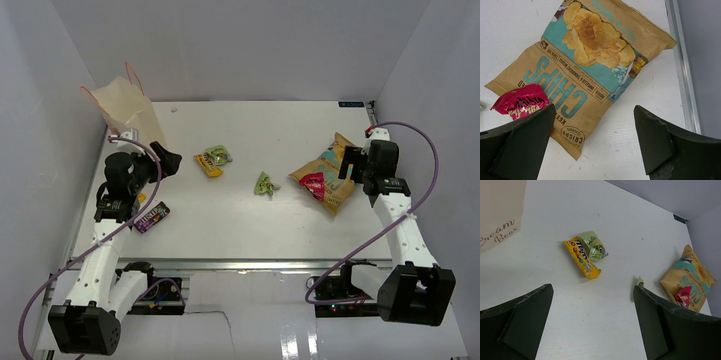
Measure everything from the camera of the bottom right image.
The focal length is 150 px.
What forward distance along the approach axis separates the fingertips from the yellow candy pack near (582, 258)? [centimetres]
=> 19.0 centimetres
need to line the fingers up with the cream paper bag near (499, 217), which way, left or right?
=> left
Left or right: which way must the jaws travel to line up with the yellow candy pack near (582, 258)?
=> left
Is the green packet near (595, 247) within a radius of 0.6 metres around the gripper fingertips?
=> yes
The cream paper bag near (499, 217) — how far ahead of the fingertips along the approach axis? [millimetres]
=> 148 millimetres
